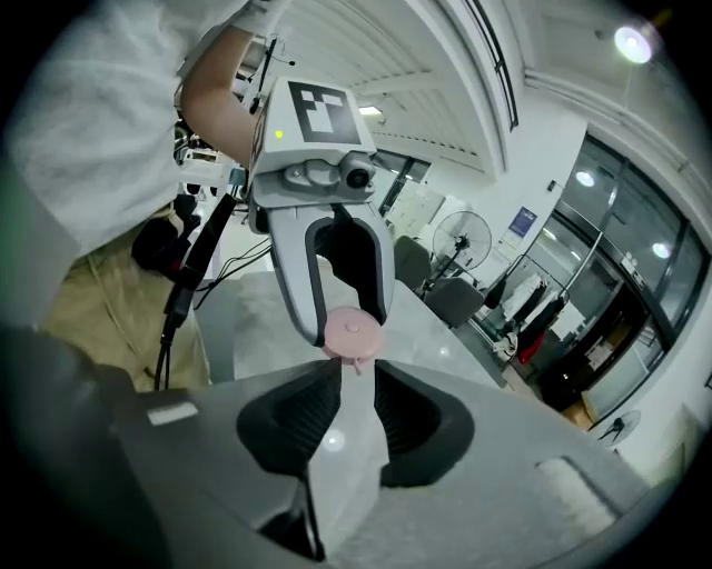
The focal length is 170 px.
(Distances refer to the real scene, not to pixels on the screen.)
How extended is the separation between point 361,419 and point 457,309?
50.55 inches

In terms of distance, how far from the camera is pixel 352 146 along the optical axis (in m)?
0.100

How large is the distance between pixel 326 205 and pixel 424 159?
408.9 cm

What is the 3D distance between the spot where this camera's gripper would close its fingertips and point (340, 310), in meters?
0.035

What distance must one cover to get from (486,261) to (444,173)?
6.011 ft

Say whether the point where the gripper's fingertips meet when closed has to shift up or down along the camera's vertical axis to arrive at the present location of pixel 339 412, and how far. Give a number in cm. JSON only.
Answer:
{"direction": "down", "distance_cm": 15.3}

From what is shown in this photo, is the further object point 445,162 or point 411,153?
point 411,153

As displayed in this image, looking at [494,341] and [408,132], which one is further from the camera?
[408,132]

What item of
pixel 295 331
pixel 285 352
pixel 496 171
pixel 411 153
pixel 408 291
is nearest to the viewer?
pixel 285 352

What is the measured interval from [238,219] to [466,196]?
12.248ft

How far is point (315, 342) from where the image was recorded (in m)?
0.101

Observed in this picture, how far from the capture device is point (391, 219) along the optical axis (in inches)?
126.60

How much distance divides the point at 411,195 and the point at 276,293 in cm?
321.1

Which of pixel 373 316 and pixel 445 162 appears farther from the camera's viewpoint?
pixel 445 162

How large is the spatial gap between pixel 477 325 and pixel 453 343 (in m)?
2.944

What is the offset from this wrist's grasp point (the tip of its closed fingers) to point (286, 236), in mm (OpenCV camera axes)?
(-37, -79, -7)

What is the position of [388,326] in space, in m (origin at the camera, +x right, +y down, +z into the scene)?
(0.087, 0.132, 0.436)

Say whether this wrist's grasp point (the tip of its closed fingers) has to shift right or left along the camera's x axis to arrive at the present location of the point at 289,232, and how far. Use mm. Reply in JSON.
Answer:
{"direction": "left", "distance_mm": 35}

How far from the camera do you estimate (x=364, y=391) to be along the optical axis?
0.259 metres

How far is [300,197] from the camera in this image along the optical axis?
0.105m

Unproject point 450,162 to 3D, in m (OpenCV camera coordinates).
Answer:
(1.792, -2.194, 2.596)

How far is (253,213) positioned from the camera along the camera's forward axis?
11.6 centimetres

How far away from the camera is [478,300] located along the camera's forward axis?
1.094 meters

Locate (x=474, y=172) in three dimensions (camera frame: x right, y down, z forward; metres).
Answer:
(2.088, -1.850, 2.317)

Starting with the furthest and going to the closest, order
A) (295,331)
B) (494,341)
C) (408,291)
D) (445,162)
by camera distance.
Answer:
(445,162), (494,341), (408,291), (295,331)

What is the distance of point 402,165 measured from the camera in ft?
12.042

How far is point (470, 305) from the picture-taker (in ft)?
3.759
